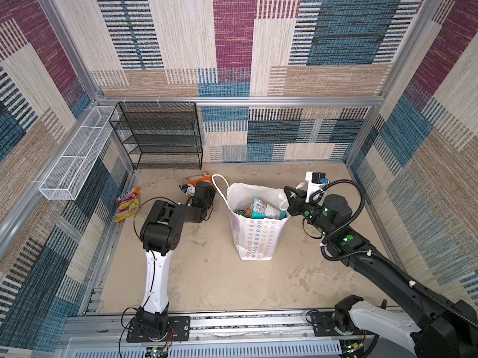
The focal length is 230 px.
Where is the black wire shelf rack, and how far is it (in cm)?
(155, 135), 113.2 cm
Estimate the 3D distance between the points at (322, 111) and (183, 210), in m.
0.821
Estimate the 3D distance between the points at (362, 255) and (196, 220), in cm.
51.5
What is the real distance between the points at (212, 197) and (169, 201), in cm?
37.8
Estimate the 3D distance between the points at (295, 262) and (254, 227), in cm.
28.6
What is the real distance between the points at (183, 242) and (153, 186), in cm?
36.9
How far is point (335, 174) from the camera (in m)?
1.208
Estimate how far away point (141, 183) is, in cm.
115.6
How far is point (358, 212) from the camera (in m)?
0.572
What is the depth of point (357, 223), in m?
1.022
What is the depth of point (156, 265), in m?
0.608
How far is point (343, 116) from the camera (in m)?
1.083
